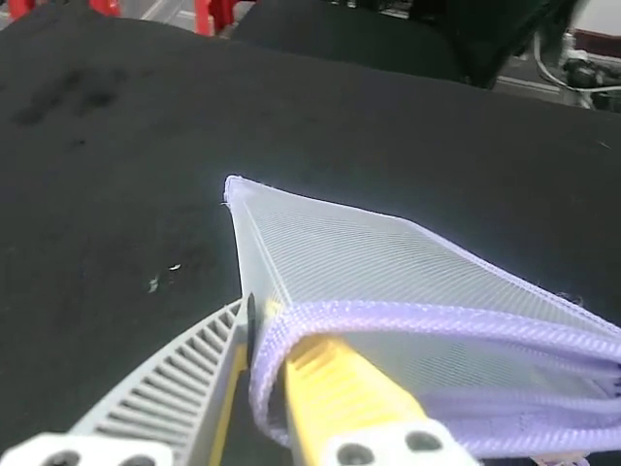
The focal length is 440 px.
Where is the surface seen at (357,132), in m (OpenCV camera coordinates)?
(0.049, -0.079, 0.372)

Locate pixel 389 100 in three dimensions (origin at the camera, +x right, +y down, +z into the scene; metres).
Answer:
(0.080, -0.111, 0.389)

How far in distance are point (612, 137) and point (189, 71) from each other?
37.2cm

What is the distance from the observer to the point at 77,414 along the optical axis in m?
0.27

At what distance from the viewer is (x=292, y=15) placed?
72.9 cm

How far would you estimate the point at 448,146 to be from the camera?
36.2 centimetres

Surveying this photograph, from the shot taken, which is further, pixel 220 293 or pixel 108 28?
pixel 108 28

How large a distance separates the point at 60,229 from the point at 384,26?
593 millimetres

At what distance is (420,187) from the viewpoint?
34.2 centimetres

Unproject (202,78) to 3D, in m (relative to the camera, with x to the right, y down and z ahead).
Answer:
(-0.089, -0.137, 0.409)

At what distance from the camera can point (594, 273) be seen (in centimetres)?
29.9

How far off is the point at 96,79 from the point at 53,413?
290 millimetres

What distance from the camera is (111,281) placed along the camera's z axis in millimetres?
308

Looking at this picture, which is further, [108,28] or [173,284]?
[108,28]

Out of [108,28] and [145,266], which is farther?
[108,28]

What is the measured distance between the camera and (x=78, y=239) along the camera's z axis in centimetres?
32.6

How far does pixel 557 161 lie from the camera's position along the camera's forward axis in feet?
1.15

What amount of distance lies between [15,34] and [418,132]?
41.4cm

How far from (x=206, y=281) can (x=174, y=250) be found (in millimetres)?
35

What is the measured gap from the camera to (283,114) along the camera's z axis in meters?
0.38

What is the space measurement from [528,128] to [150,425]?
1.255 ft
